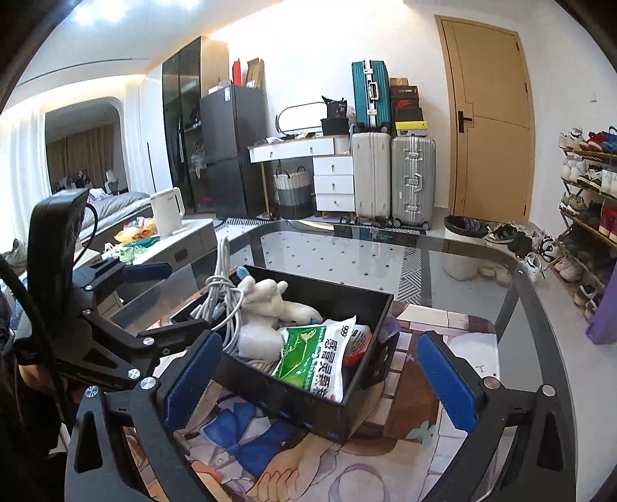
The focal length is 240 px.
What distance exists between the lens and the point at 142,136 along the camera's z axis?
234.1cm

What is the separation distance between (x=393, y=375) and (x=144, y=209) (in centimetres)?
203.8

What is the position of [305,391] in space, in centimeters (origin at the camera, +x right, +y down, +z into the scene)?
(-0.8, 7.4, 12.7)

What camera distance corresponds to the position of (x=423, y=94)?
159.3 cm

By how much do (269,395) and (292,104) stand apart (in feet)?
8.476

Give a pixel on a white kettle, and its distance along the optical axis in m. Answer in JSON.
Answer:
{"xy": [168, 212], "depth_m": 0.982}

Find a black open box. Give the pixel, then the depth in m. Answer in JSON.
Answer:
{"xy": [336, 415], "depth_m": 0.126}

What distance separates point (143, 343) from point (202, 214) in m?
2.966

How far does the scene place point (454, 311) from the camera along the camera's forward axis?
0.321 metres

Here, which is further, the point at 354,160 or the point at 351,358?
the point at 354,160

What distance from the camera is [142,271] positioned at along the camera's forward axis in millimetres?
187

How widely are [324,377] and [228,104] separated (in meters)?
2.449

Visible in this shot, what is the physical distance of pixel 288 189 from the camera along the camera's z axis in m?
2.062

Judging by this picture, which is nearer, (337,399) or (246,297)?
(337,399)

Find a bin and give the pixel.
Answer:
(464, 235)

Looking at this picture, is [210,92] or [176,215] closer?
[176,215]

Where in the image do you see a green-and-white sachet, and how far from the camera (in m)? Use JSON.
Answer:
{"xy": [312, 355], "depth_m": 0.173}

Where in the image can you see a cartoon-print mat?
[455, 348]

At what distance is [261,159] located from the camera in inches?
79.23

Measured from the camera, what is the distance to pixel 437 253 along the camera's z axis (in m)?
0.476

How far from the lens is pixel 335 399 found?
14.5 centimetres

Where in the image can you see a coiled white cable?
(224,297)

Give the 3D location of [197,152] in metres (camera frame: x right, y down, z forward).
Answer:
(-1.431, -1.338, 2.259)
